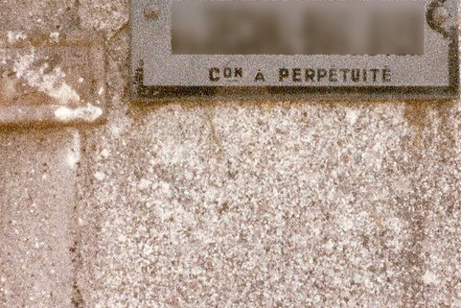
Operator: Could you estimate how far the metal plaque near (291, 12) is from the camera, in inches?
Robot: The camera is 17.6 inches from the metal plaque near (291, 12).
